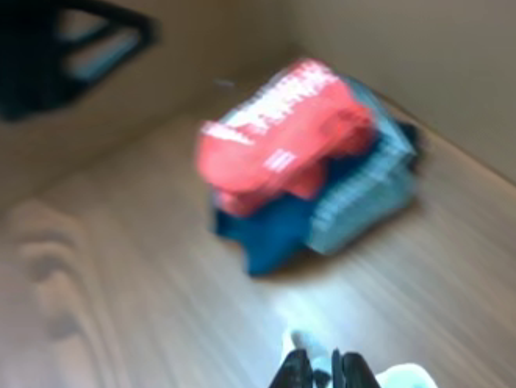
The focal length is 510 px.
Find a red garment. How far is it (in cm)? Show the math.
Position in the image: (304, 124)
Endpoints: (216, 189), (354, 97)
Size in the image = √((354 − 216)² + (189 − 97)²) = 166 px
Physical size ≈ 22.9 cm
Distance = focal length × physical size / size in the image = 510 × 22.9 / 166 = 70.4 cm
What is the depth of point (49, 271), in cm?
78.6
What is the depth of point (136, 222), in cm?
82.2
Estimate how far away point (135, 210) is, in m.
0.842
